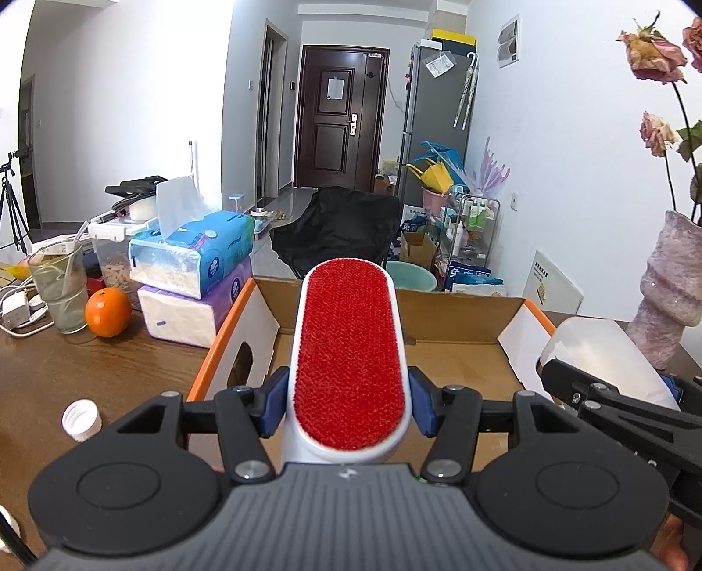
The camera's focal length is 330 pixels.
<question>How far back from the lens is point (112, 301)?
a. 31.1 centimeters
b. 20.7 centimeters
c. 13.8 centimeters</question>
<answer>a</answer>
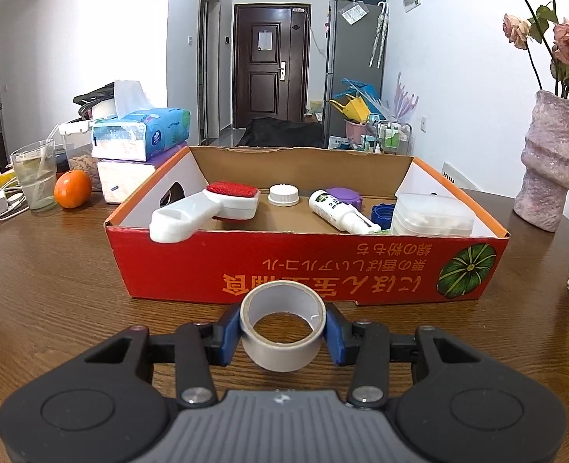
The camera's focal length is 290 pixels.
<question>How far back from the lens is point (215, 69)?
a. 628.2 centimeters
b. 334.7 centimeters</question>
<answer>b</answer>
